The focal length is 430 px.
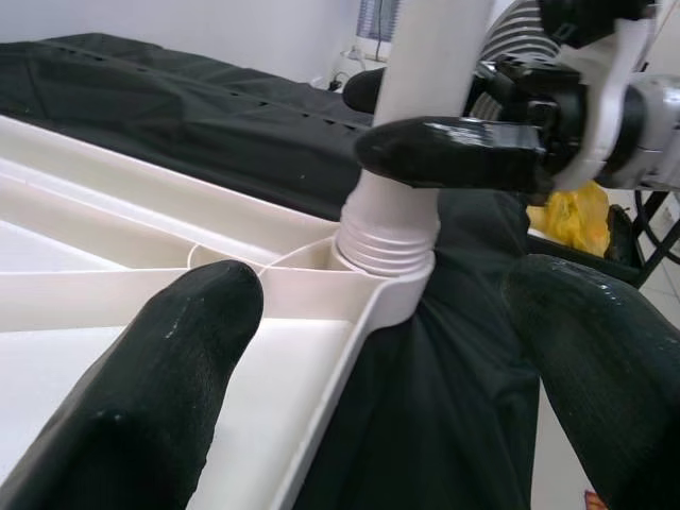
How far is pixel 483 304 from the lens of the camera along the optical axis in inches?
10.11

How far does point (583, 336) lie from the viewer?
73 mm

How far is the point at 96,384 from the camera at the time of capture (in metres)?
0.057

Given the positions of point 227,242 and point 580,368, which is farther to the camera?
point 227,242

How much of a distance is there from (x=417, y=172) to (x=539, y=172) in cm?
5.2

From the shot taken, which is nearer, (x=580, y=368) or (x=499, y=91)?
(x=580, y=368)

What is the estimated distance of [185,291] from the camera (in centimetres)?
7.7

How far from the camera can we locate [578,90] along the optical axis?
0.611 ft

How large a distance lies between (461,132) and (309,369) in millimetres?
118

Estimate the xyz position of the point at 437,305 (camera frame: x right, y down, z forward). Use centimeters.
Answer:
(5.3, 3.0, 24.9)

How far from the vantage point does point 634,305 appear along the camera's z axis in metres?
0.071

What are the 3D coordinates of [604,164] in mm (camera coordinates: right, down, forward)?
(122, -42, 201)

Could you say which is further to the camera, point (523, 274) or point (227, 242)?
point (227, 242)

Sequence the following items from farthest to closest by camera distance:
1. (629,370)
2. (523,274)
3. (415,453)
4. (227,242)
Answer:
1. (227,242)
2. (415,453)
3. (523,274)
4. (629,370)

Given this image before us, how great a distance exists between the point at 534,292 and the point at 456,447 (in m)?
0.114

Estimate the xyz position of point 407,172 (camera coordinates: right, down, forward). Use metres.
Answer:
(0.026, -0.034, 0.179)

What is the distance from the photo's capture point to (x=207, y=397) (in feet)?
0.226

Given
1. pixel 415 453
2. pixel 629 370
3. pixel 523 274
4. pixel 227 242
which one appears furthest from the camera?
pixel 227 242

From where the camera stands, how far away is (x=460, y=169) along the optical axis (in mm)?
174

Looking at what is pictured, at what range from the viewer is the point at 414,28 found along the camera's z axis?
0.168 metres

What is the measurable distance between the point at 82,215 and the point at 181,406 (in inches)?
8.23

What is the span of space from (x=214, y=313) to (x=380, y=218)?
14.5 cm
